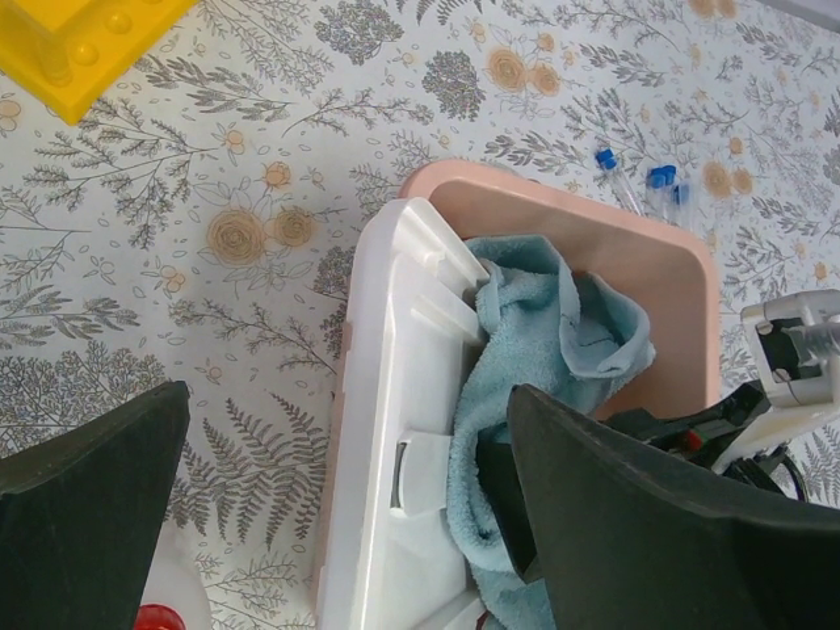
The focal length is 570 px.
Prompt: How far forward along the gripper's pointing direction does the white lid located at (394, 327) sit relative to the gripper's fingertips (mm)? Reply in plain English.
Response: That'd be 50 millimetres.

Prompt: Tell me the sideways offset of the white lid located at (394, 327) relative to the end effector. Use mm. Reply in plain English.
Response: That's 16 millimetres to the right.

